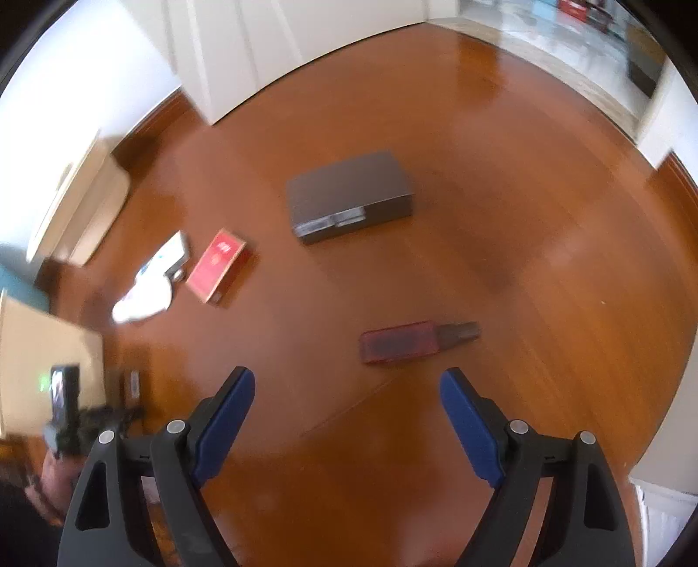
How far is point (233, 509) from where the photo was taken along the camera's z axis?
23.2 cm

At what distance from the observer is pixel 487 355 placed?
9.25 inches

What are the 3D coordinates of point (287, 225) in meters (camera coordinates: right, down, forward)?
(-0.075, -0.094, 0.322)

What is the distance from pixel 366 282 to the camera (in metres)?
0.280

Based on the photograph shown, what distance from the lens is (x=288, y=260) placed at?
30.7cm

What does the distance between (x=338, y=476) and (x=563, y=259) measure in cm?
35.1

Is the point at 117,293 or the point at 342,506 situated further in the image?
the point at 117,293

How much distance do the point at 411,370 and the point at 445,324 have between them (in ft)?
0.185

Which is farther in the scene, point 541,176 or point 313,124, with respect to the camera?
point 313,124

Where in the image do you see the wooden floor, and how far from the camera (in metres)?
[502, 227], 0.267 metres

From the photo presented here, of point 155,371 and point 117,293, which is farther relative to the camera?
point 117,293

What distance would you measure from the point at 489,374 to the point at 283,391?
21.0 centimetres

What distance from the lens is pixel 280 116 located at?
406 millimetres

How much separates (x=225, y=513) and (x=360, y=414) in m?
0.229

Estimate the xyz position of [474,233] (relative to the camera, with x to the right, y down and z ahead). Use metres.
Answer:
(0.144, -0.076, 0.272)

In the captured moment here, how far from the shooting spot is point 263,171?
14.33 inches

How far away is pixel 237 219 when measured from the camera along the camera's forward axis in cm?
34.5

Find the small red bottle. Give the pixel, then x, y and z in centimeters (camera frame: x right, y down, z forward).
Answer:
(415, 340), at (6.1, 3.7, 23.5)

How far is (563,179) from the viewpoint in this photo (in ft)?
0.875
